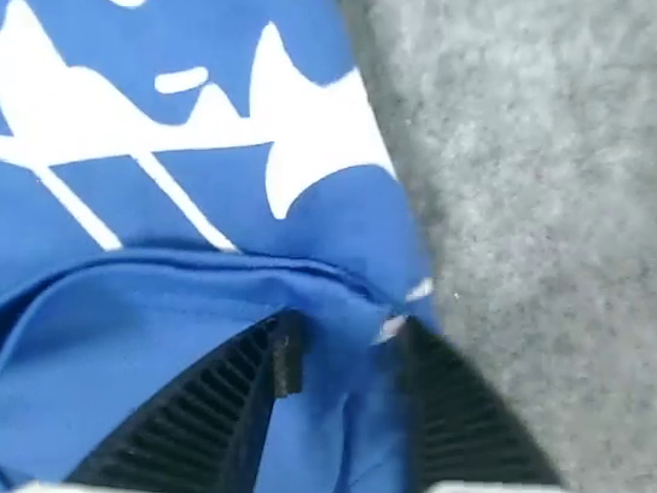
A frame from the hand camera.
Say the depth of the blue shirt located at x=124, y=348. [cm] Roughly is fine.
It's about 13 centimetres away.
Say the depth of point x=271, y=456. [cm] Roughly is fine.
It's about 15 centimetres away.
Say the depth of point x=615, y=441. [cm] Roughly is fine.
It's about 16 centimetres away.
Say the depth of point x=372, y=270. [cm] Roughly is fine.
It's about 12 centimetres away.
